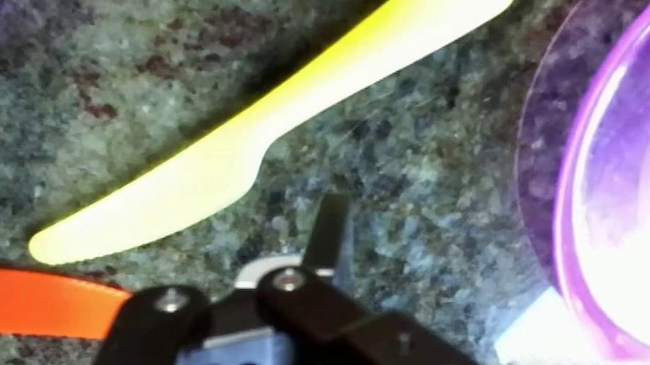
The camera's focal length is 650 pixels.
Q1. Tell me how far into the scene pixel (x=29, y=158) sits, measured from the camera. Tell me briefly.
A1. Estimated at 8.3 inches.

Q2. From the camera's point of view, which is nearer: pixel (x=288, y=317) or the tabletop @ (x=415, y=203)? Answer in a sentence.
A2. Pixel (x=288, y=317) is nearer.

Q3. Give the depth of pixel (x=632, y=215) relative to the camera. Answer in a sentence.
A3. That's 8.4 inches.

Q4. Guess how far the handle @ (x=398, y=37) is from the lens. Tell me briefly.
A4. Estimated at 7.4 inches.

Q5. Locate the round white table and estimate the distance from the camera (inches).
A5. This photo doesn't show any round white table.

